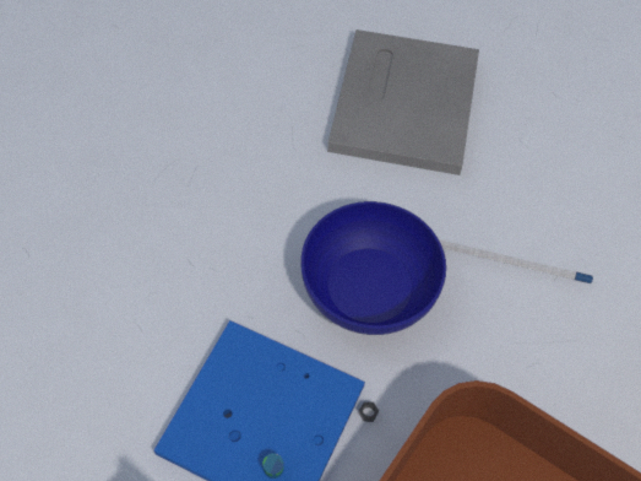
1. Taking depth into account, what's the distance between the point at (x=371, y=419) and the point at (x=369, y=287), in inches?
about 4 in
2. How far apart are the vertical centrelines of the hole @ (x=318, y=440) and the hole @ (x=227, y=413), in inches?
about 3 in
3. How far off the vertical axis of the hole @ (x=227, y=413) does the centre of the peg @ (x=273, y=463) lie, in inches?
about 2 in
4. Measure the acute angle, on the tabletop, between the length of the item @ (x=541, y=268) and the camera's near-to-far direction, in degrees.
about 78°
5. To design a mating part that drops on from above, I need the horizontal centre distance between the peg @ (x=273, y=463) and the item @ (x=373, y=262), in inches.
about 7 in
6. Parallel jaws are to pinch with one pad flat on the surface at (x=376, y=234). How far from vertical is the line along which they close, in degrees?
about 46°
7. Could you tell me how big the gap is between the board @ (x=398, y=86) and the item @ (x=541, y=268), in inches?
about 3 in
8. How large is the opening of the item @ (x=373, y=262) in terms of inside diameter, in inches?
about 4 in
